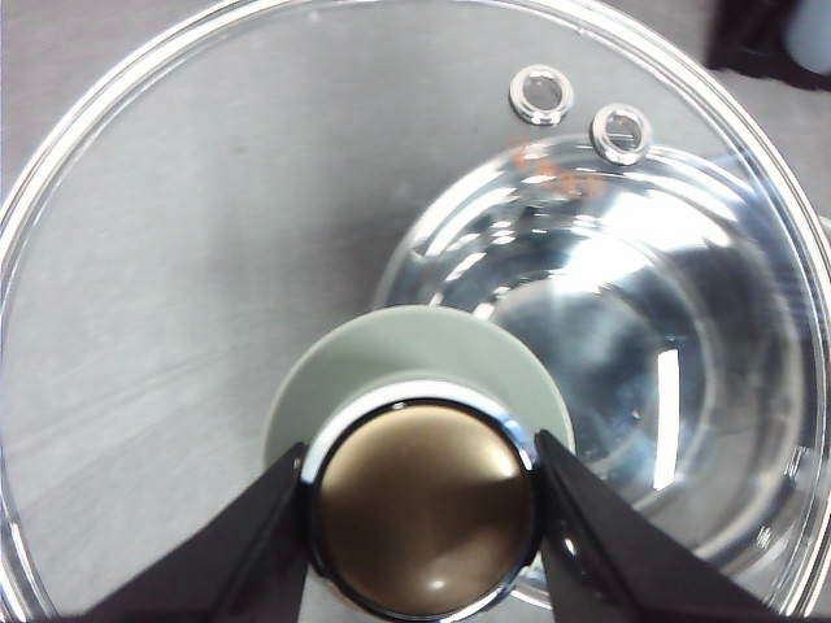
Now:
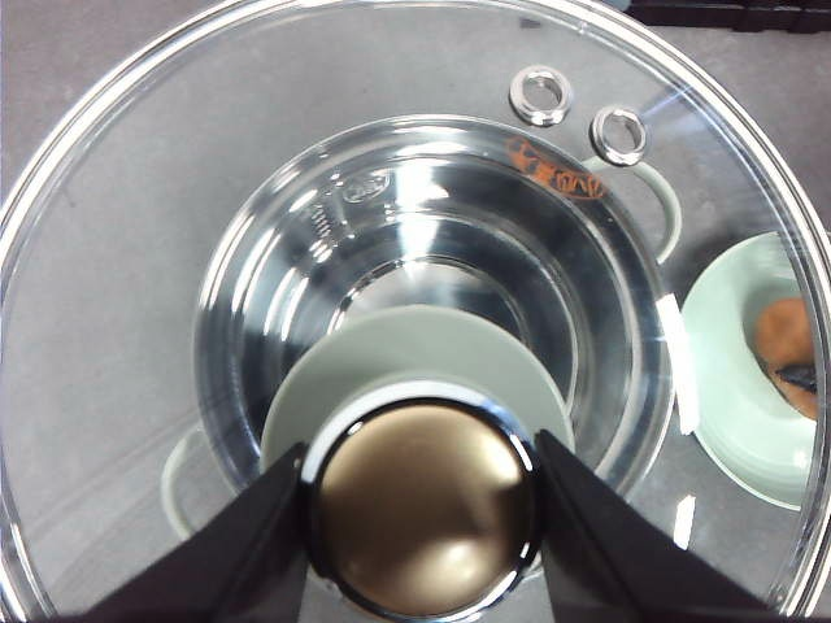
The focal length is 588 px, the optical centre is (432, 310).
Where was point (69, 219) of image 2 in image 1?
[233, 164]
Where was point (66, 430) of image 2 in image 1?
[193, 363]
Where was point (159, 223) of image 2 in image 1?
[316, 185]
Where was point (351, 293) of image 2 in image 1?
[497, 292]
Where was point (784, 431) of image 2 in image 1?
out of view
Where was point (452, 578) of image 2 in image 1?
moved
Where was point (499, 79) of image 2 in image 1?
[671, 111]
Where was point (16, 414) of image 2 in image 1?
[148, 338]
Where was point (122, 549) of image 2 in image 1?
[224, 490]
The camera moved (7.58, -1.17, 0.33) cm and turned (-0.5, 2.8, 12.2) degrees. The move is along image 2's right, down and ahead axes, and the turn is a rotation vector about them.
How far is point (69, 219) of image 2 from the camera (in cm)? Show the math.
In image 1: (233, 164)
Lens distortion: small
Without the rotation = (233, 164) rotated by (0.5, -2.8, -12.2) degrees = (172, 205)
Parallax in x = 172 − 69 = 103 px
Pixels from centre = 172 − 432 = -260 px
Depth = (focal length × move right − pixels from centre × move ahead) ÷ parallax = (588 × 7.58 − (-260) × 0.33) ÷ 103 = (4457.04 − (-85.8)) ÷ 103 = 4542.84 ÷ 103 = 44.1 cm
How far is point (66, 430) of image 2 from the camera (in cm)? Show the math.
In image 1: (193, 363)
Lens distortion: small
Without the rotation = (193, 363) rotated by (0.5, -2.8, -12.2) degrees = (176, 412)
Parallax in x = 176 − 66 = 110 px
Pixels from centre = 176 − 432 = -256 px
Depth = (focal length × move right − pixels from centre × move ahead) ÷ parallax = (588 × 7.58 − (-256) × 0.33) ÷ 110 = (4457.04 − (-84.48)) ÷ 110 = 4541.52 ÷ 110 = 41.3 cm
